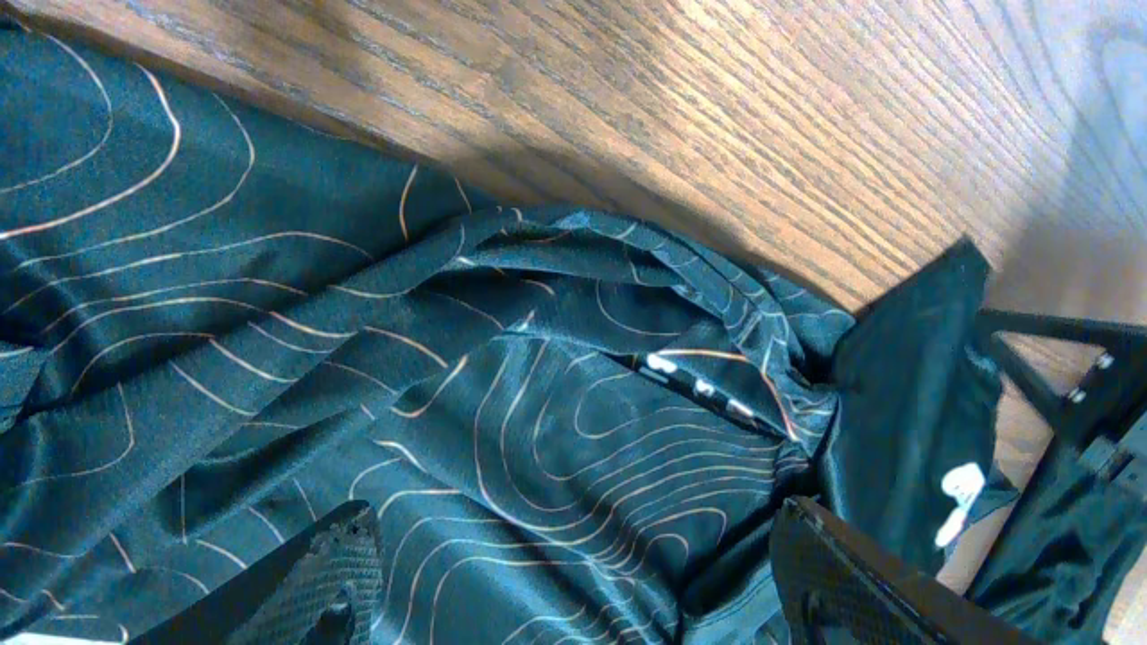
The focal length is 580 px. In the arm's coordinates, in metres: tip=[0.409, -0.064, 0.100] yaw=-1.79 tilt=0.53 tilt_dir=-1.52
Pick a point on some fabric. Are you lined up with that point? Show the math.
Fabric: at (312, 334)
Where the gripper would land: (419, 346)
Gap right in the picture ≈ -0.028 m
Gap up in the picture ≈ 0.008 m
Picture right, in the arm's axes = (cos(yaw), sin(yaw)) = (cos(-1.79), sin(-1.79)) = (-0.217, -0.976)
Picture up, in the arm's axes = (-sin(yaw), cos(yaw)) = (0.976, -0.217)
Move = gap right × picture right + gap up × picture up = -0.028 × (-0.217, -0.976) + 0.008 × (0.976, -0.217) = (0.014, 0.026) m
New position = tip + move = (0.409, -0.064) + (0.014, 0.026) = (0.423, -0.038) m
Distance to move = √(0.014² + 0.026²) = 0.030 m
Lined up (within 0.02 m)? 0.030 ≥ 0.02, so no
